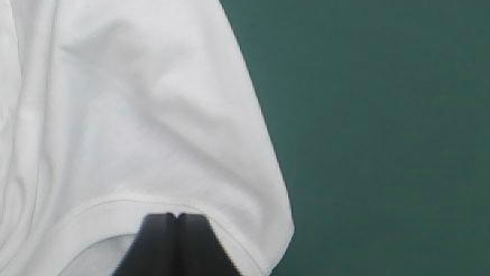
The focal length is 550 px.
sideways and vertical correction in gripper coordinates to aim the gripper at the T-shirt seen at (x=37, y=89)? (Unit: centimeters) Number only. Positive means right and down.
-8.2, 3.6
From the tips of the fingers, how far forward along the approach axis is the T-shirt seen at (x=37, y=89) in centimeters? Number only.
21.7
